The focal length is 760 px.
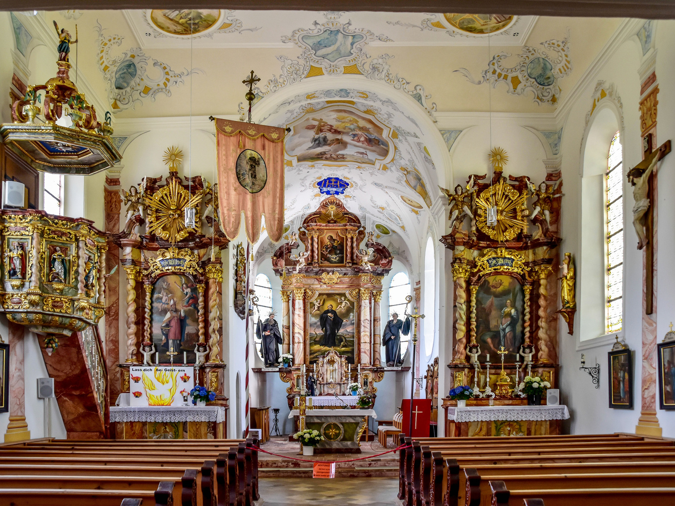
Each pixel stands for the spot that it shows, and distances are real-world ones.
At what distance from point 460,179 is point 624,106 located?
4235mm

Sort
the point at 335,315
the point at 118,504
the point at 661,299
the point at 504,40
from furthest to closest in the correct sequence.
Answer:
the point at 335,315 > the point at 504,40 > the point at 661,299 > the point at 118,504

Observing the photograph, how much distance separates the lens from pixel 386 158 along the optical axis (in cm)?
1895

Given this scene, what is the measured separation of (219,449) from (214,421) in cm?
511

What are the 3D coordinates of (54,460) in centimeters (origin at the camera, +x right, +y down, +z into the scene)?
(-263, 193, 699)

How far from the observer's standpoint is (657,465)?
638cm

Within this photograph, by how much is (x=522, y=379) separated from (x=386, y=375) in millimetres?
11610

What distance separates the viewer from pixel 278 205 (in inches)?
479

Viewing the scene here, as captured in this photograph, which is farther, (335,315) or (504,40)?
(335,315)

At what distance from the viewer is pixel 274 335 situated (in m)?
25.1

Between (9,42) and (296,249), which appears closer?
(9,42)

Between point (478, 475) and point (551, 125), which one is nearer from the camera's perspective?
point (478, 475)

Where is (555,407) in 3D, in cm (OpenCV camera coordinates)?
(389, 276, 1354)

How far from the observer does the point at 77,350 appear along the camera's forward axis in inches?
455

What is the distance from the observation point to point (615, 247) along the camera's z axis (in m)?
12.8

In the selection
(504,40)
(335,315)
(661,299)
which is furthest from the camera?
(335,315)

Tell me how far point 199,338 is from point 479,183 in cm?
631

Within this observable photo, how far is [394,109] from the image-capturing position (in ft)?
52.2

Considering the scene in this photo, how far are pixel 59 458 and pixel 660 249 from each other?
765 centimetres

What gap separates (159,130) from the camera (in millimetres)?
15117

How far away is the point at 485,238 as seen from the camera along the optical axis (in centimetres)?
1499

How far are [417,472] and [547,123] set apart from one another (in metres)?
9.02

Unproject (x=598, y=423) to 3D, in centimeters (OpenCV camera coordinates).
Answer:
(423, 277, 1231)
